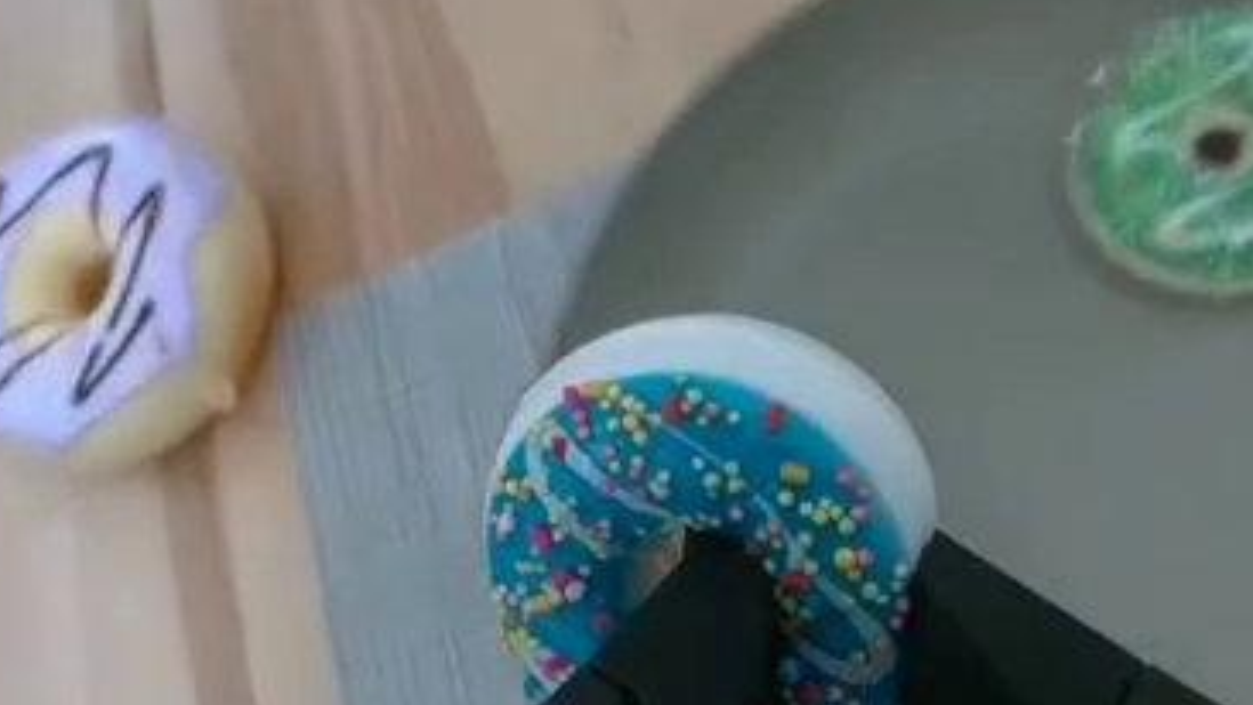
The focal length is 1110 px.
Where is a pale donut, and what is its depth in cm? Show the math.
Position in the image: (104, 302)
Edge pixels: (38, 446), (170, 134)
Apparent size = sqrt((170 - 38)^2 + (446 - 134)^2) = 339 px
Real size ≈ 7.4 cm
Depth = focal length * real size / apparent size = 1110 * 7.4 / 339 = 24.2 cm
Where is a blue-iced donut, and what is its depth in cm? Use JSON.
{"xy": [703, 422], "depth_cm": 9.5}
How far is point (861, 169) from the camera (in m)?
0.214
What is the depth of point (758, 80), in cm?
21.3
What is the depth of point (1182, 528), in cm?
18.6
